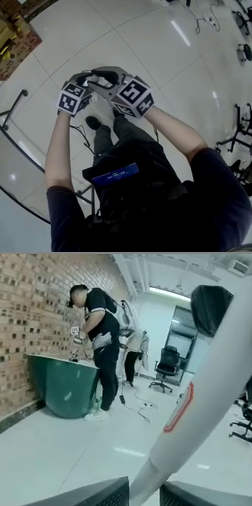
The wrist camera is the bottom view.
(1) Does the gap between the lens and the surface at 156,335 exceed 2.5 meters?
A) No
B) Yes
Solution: B
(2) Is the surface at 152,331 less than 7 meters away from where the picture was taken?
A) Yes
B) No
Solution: A
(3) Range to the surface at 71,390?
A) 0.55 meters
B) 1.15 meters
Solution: B
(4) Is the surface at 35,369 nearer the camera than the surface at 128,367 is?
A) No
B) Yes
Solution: B
